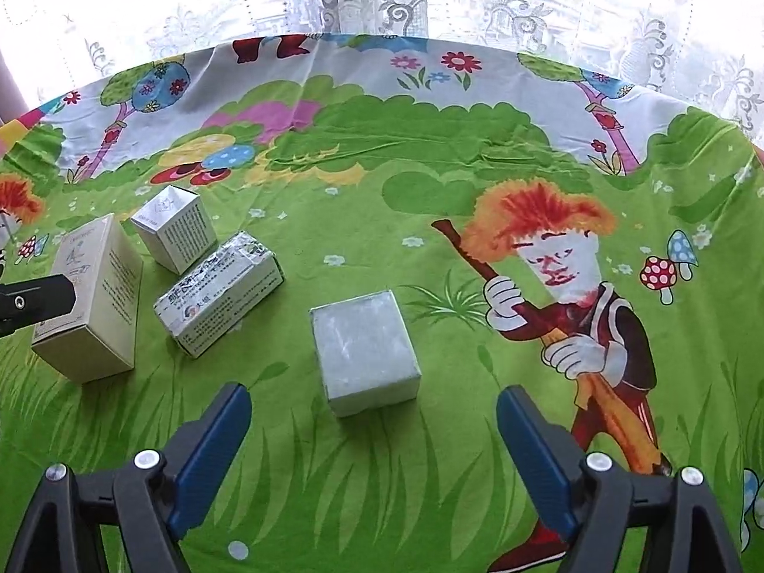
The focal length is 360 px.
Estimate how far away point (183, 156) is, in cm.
32.0
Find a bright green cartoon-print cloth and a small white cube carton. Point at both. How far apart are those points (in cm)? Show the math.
Bright green cartoon-print cloth: pixel (347, 546), depth ~ 12.8 cm
Small white cube carton: pixel (367, 361), depth ~ 14.6 cm
Difference across the image ~ 8.4 cm
Depth difference = 14.6 - 12.8 = 1.8 cm
Total distance = sqrt(difference across the image**2 + depth difference**2) = sqrt(8.4**2 + 1.8**2) = 8.6 cm
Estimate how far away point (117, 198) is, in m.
0.288
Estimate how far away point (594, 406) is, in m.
0.157
